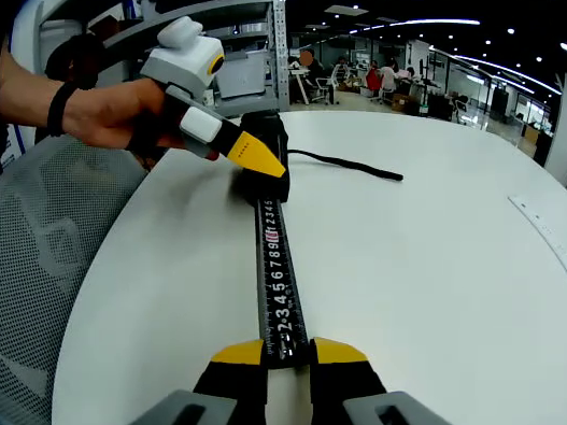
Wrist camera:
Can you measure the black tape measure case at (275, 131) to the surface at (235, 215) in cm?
9.4
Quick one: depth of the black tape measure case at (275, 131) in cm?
22.0
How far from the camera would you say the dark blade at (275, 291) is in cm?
13.7
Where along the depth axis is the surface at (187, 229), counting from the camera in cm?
21.5
